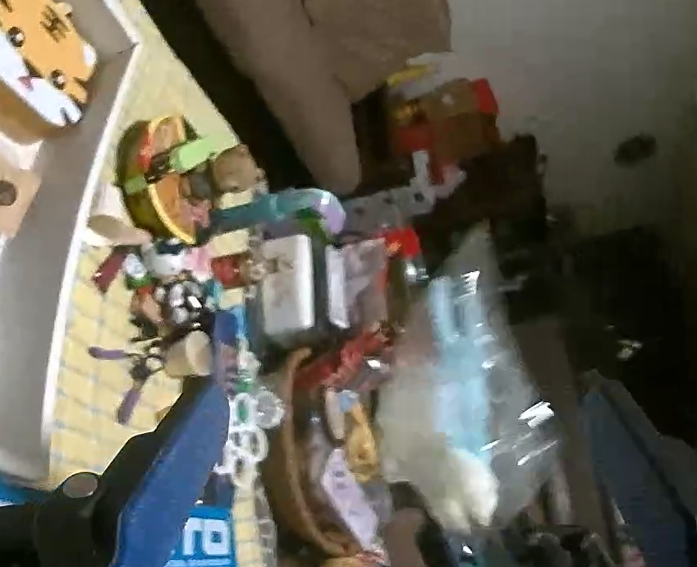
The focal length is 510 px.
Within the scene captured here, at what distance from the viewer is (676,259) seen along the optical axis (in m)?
3.438

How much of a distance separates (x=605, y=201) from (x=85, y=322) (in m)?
3.823

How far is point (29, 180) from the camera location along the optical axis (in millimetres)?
355

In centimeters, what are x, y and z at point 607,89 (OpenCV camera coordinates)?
(146.9, -110.0, 247.4)

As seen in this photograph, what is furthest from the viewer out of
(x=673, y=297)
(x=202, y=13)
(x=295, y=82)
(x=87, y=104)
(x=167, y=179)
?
(x=673, y=297)

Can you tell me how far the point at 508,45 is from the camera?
2168mm

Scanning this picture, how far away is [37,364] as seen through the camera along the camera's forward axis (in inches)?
11.03

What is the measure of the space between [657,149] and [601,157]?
46.4 centimetres

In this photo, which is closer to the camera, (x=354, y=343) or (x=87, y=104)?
(x=87, y=104)

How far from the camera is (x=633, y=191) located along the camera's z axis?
11.193 feet

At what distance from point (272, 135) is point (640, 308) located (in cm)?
332.5

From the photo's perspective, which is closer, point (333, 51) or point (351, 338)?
point (351, 338)

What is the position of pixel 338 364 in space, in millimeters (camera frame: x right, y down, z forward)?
(-17, 126, 784)

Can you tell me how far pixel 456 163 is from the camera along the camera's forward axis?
8.637 feet

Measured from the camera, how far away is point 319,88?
1549 millimetres

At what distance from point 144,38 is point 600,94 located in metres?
2.684

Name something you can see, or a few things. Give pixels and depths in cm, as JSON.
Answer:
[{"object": "white tray", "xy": [25, 321], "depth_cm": 30.2}]

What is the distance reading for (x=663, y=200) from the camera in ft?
11.506
